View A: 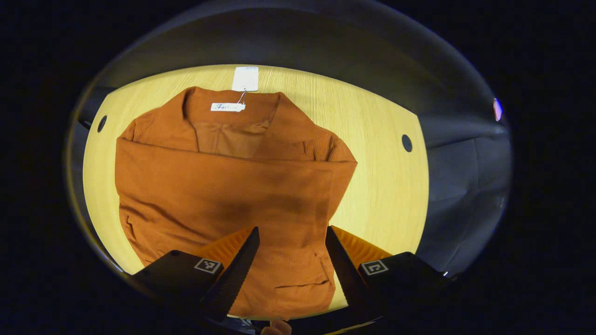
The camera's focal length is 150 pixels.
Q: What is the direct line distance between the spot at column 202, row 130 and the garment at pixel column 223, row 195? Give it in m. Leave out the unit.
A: 0.127
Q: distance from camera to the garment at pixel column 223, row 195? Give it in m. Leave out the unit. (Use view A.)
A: 0.200
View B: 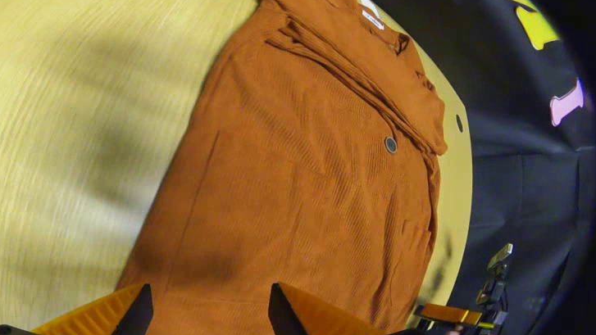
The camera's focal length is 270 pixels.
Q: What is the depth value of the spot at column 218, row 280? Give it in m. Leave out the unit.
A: 0.174
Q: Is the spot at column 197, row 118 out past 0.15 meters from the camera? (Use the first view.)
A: yep
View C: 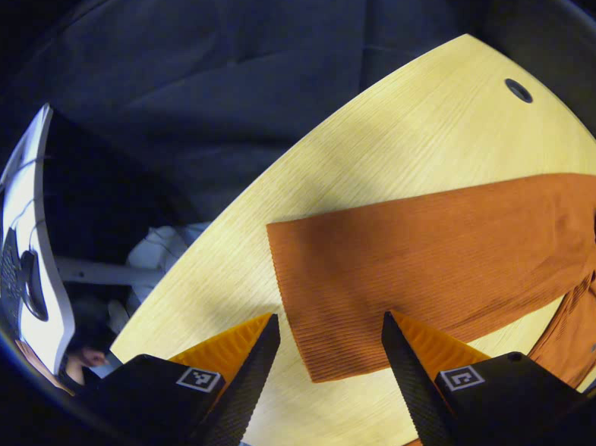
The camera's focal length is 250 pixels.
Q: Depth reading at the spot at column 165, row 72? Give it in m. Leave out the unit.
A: 0.350
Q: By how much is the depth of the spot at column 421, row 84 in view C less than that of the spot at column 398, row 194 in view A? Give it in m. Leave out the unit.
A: 0.107
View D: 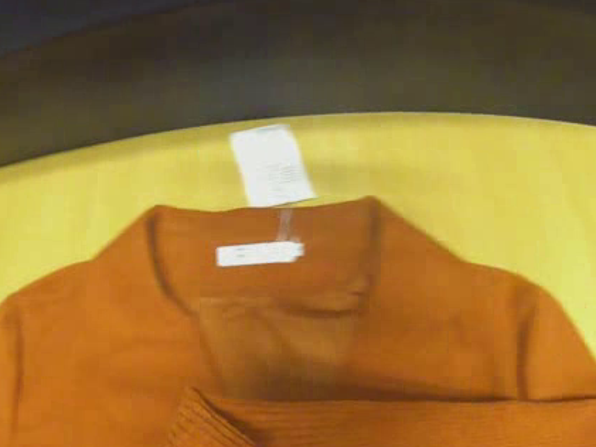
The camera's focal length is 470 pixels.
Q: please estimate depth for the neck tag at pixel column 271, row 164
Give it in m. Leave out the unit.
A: 0.384
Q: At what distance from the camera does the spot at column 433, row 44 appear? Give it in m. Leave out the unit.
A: 0.299
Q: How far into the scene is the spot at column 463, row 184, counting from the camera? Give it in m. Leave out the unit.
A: 0.379
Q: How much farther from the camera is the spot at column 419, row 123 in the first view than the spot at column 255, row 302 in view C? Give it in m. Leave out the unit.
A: 0.203
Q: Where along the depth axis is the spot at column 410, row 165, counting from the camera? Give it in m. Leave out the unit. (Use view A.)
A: 0.316
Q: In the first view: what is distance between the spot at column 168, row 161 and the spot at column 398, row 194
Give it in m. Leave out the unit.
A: 0.477
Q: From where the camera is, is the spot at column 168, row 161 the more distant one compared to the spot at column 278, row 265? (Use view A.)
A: nope
